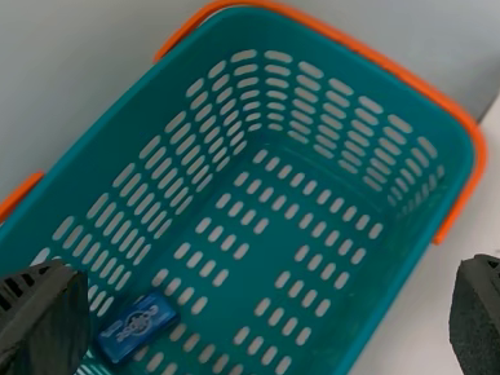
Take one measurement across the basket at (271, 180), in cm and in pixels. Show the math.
Real size ≈ 26.3 cm
Edge pixels: (66, 155), (362, 347)
Size in the image = √((362 − 66)² + (347 − 155)²) = 353 px
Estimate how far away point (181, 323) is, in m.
0.53
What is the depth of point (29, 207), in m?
0.37
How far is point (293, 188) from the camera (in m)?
0.59
